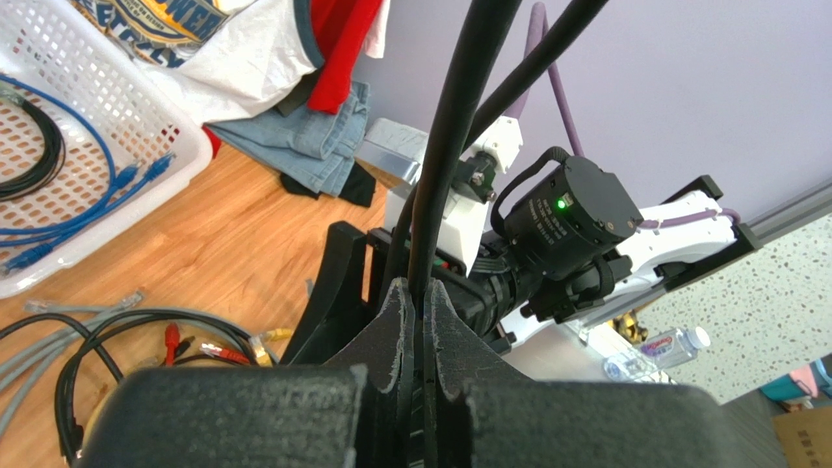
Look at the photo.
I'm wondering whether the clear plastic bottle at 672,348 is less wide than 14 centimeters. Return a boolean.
True

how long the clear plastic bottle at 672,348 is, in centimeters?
Roughly 19.0 centimeters

